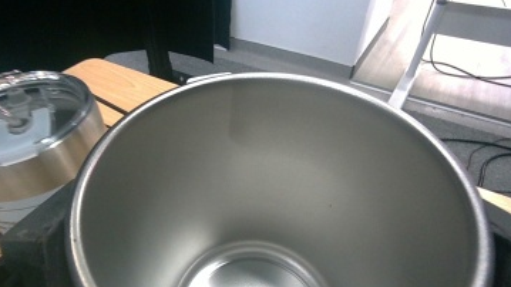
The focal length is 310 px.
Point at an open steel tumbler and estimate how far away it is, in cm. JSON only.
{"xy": [269, 208], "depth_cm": 11.5}
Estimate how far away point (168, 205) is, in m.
0.10
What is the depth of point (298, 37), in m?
1.72
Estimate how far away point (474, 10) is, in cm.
133.6
